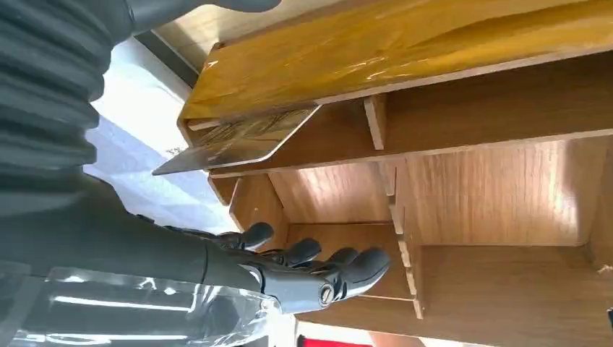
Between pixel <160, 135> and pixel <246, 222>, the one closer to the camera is pixel <246, 222>.
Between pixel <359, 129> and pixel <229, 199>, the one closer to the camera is pixel <359, 129>.
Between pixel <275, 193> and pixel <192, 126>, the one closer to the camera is pixel <192, 126>.
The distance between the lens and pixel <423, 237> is 22.6 cm.
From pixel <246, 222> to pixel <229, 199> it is 2.2 cm.
